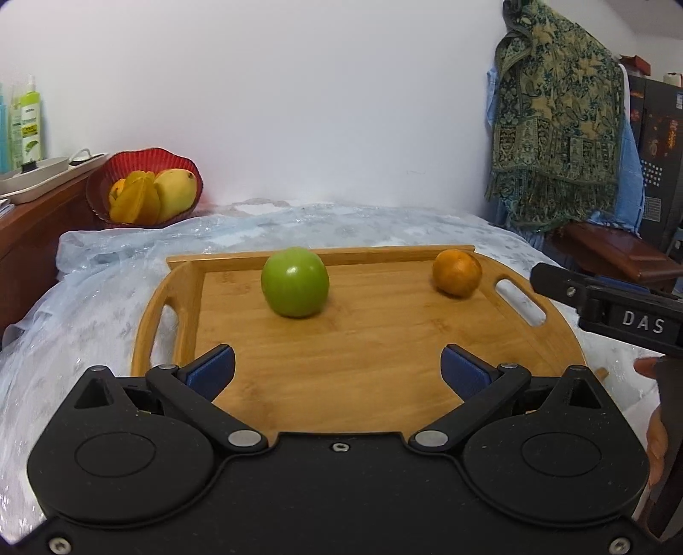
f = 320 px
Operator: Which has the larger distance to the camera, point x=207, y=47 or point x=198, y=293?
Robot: I'd go with point x=207, y=47.
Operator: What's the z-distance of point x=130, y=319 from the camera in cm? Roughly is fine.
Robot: 26cm or so.
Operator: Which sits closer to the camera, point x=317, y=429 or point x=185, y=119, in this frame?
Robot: Looks like point x=317, y=429.
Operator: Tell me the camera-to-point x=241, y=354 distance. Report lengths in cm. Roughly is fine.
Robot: It's about 23cm away.
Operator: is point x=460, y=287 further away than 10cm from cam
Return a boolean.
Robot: True
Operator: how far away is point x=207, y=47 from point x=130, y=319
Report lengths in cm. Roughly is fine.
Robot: Estimated: 56cm.
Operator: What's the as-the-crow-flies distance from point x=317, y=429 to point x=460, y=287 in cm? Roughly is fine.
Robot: I'd say 20cm.
